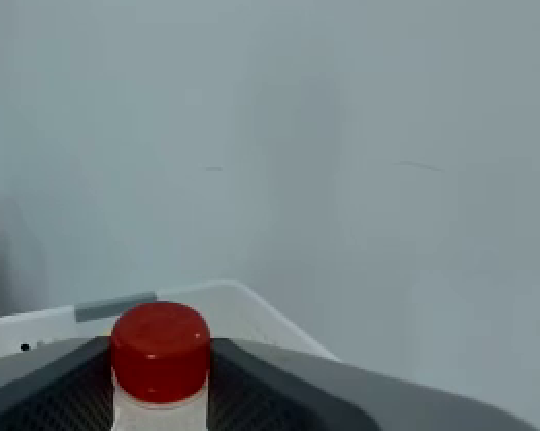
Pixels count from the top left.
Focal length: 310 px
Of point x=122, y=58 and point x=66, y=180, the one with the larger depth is point x=66, y=180.
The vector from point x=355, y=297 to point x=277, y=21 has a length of 62.4 cm.
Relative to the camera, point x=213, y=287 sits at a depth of 31.4 cm.
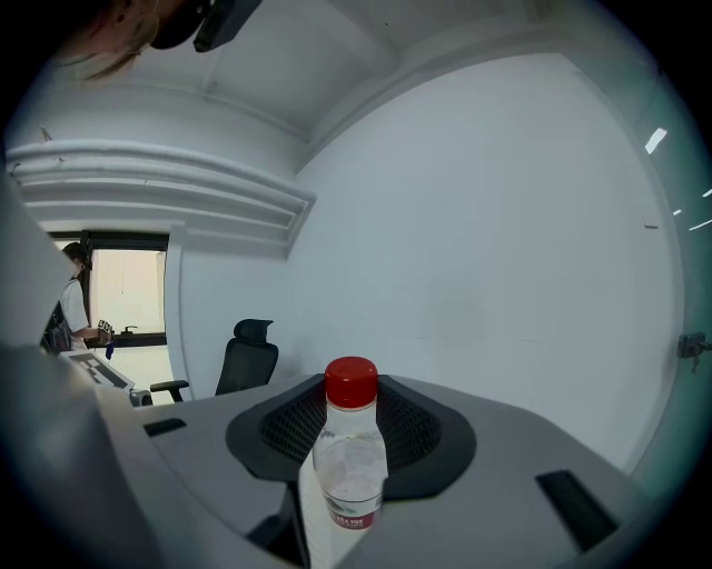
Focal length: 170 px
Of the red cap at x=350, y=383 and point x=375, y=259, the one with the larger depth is point x=375, y=259.
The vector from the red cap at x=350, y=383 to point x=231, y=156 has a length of 190.8 cm.
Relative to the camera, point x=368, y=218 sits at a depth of 87.1 cm.
